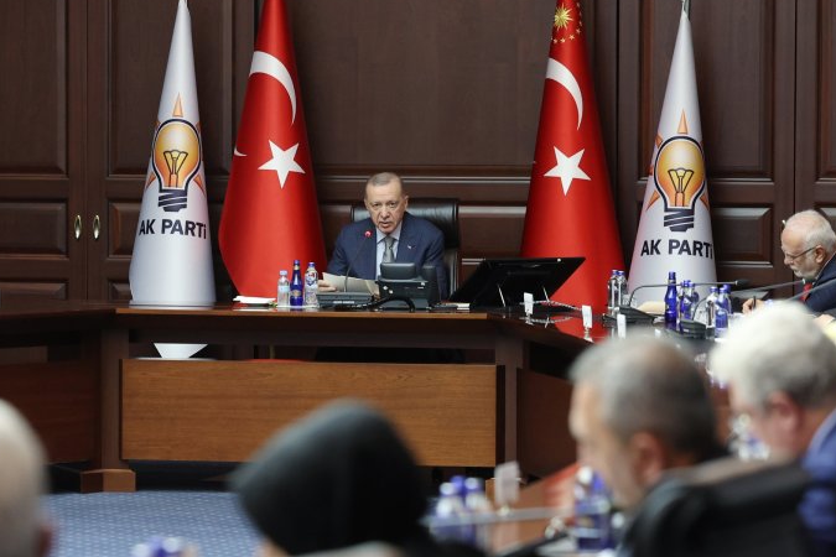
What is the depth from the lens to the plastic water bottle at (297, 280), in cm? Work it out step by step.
Edge pixels: (296, 259), (296, 308)
Actual size across the line of sight ≈ 19.9 cm
Apparent size = 308 - 259 = 49 px
Focal length ≈ 3450 px
Depth = focal length × actual size / apparent size = 3450 × 19.9 / 49 = 1401.1 cm
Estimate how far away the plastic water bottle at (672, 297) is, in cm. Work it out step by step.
Edge pixels: (672, 271), (672, 330)
Actual size across the line of sight ≈ 21.3 cm
Apparent size = 330 - 271 = 59 px
Depth = focal length × actual size / apparent size = 3450 × 21.3 / 59 = 1245.5 cm
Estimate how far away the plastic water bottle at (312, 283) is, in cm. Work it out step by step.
Edge pixels: (311, 262), (311, 310)
Actual size across the line of sight ≈ 19.5 cm
Apparent size = 310 - 262 = 48 px
Depth = focal length × actual size / apparent size = 3450 × 19.5 / 48 = 1401.6 cm
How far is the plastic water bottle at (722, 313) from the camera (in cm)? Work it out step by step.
Edge pixels: (718, 283), (721, 337)
Actual size across the line of sight ≈ 18.7 cm
Apparent size = √((721 - 718)² + (337 - 283)²) = 54 px
Depth = focal length × actual size / apparent size = 3450 × 18.7 / 54 = 1194.7 cm
